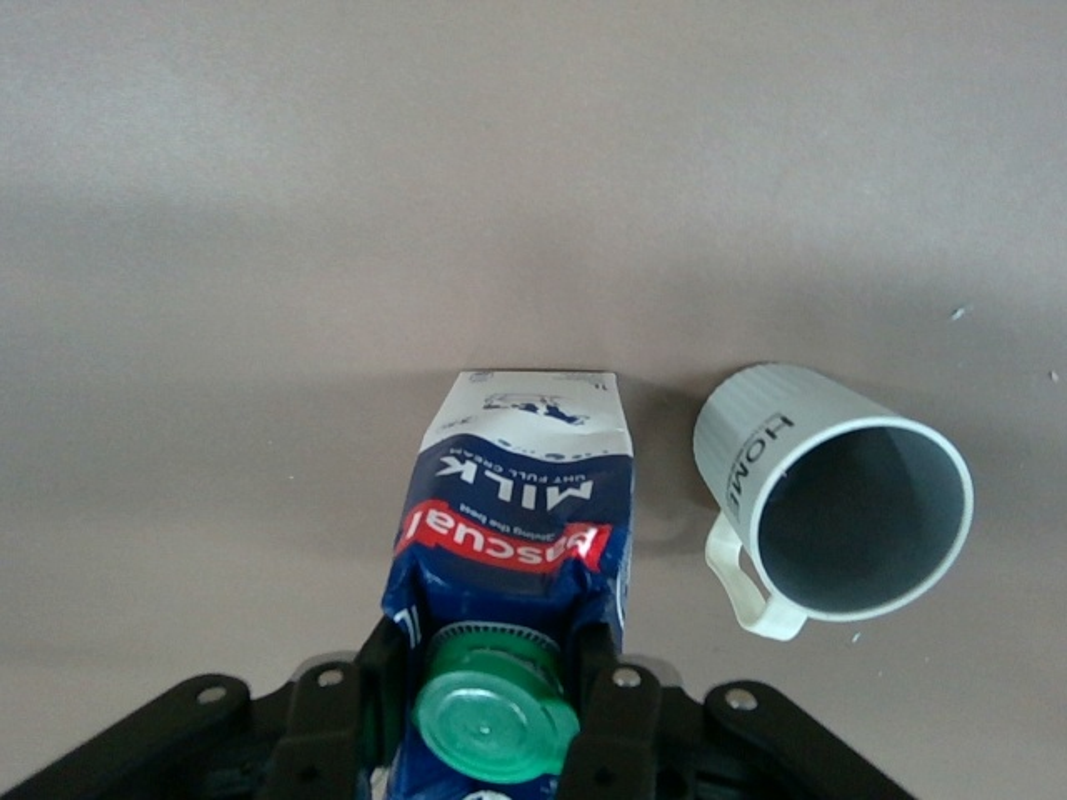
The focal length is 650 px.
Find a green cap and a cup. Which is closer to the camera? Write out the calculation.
Green cap: pixel (494, 715), depth ≈ 13.4 cm
Cup: pixel (846, 499), depth ≈ 30.0 cm
Compare the depths: 13.4 < 30.0
Closer: green cap
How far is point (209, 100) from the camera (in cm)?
27.4
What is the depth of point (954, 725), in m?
0.383
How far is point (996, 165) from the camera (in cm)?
29.0
